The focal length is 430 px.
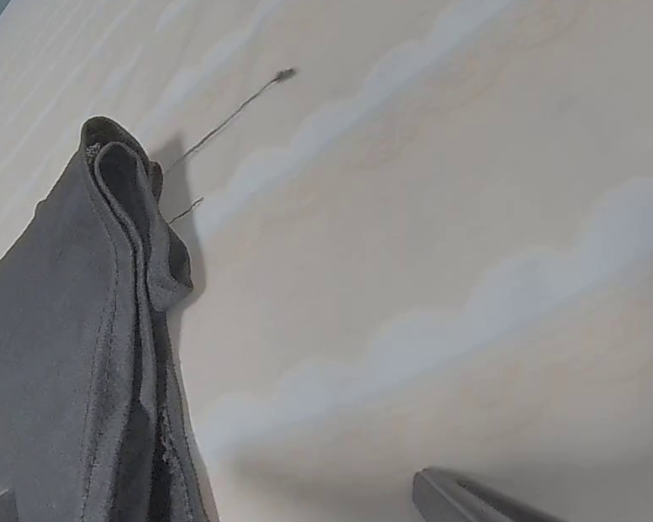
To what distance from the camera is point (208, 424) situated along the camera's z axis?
0.125m

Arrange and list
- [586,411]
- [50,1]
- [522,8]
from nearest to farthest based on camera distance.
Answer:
1. [586,411]
2. [522,8]
3. [50,1]

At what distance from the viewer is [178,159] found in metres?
0.178

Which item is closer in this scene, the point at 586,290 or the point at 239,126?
the point at 586,290

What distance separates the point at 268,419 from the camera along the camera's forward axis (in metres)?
0.117

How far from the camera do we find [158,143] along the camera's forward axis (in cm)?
19.1

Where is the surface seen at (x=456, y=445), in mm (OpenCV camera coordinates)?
(30, 39, 92)

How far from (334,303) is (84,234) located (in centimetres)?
11.0

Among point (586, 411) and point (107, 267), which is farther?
point (107, 267)

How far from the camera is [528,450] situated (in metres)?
0.084

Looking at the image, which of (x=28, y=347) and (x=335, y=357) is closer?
(x=335, y=357)

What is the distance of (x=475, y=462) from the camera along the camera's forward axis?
0.089m

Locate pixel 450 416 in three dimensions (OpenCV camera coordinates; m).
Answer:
(0.028, 0.034, 0.095)

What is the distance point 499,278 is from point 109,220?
0.129 meters

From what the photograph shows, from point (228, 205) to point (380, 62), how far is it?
0.230 feet

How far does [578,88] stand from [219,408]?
0.130 m

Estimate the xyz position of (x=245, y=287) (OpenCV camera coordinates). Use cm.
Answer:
(-2.5, 0.8, 13.6)

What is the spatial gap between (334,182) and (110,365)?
0.305 ft

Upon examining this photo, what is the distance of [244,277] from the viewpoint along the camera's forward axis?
13.8 centimetres

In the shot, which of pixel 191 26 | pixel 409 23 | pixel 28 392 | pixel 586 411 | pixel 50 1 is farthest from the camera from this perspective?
pixel 50 1

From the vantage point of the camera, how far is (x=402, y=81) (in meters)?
0.129

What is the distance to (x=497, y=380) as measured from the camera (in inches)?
3.63

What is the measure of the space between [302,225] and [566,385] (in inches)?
3.21
